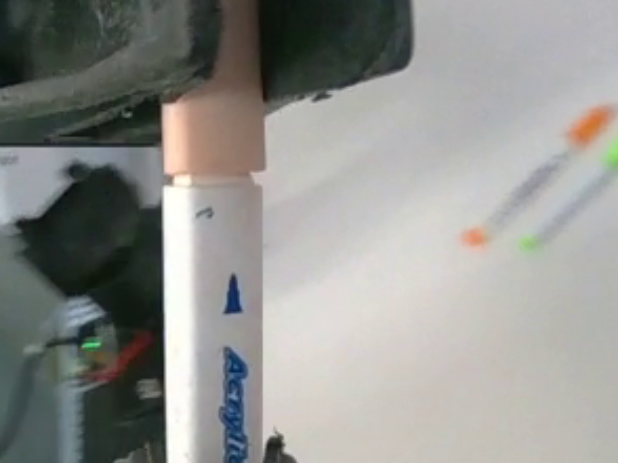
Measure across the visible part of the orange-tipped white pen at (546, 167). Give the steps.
Actual span ≈ 13.0 cm
Edges: (467, 245), (610, 105)
Apparent span = √((610 − 467)² + (245 − 105)²) = 200 px
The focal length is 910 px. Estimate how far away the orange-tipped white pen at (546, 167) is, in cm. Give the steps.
Distance = focal length × actual span / apparent span = 910 × 13.0 / 200 = 59.1 cm
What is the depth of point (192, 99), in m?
0.11
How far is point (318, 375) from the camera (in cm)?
59.3
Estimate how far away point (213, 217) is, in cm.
10.9
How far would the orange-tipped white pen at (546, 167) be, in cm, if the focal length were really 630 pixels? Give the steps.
Distance = focal length × actual span / apparent span = 630 × 13.0 / 200 = 41.0 cm
